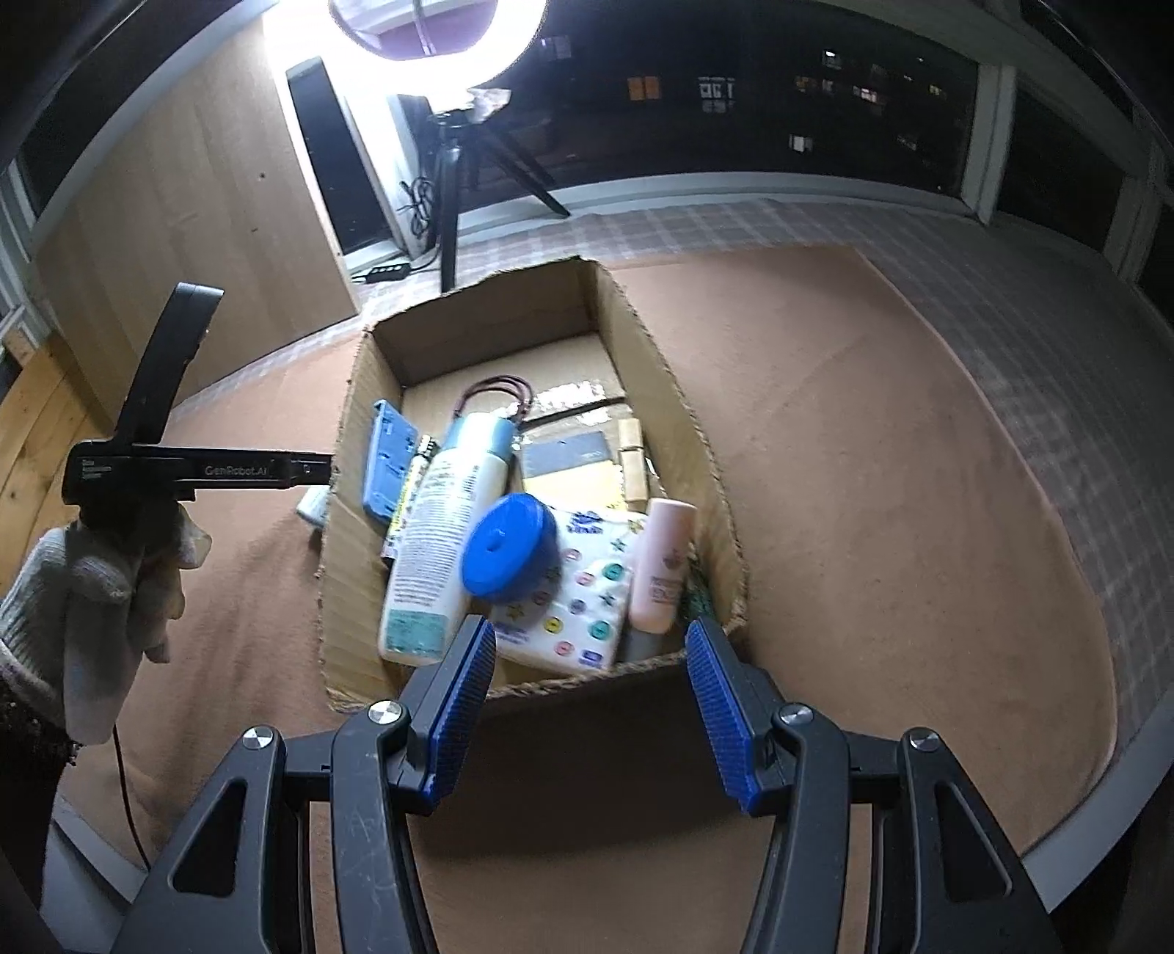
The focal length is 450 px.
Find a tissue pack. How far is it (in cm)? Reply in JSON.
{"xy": [574, 602], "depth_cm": 18.0}
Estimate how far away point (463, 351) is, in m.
0.310
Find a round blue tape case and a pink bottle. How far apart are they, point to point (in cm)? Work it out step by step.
Round blue tape case: pixel (509, 547), depth ≈ 18.0 cm
Pink bottle: pixel (661, 572), depth ≈ 17.8 cm
Offset across the image ≈ 6.2 cm
Depth offset = 18.0 - 17.8 = 0.2 cm
Straight-line distance = sqrt(offset across the image^2 + depth offset^2) = sqrt(6.2^2 + 0.2^2) = 6.2 cm
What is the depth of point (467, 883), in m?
0.151
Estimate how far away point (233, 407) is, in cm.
38.3
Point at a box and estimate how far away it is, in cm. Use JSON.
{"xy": [345, 514], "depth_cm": 20.2}
